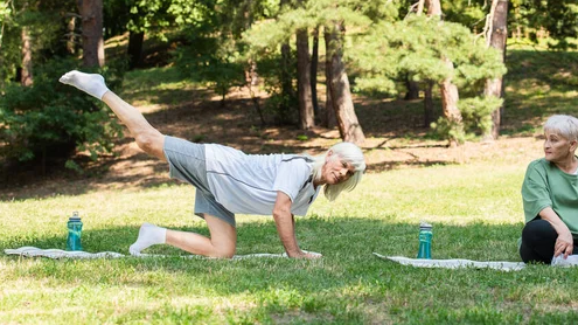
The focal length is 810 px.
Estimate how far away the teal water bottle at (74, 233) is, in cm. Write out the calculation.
Opposite edges: (75, 211), (74, 251)
Actual size ≈ 35.4 cm
Size in pixels = √((75 − 74)² + (251 − 211)²) = 40 px
Depth = focal length × actual size ÷ size in pixels = 810 × 35.4 ÷ 40 = 716.9 cm
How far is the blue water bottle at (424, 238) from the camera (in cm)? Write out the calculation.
Opposite edges: (426, 222), (424, 258)
Actual size ≈ 30.2 cm
Size in pixels = √((426 − 424)² + (258 − 222)²) = 36 px
Depth = focal length × actual size ÷ size in pixels = 810 × 30.2 ÷ 36 = 679.5 cm
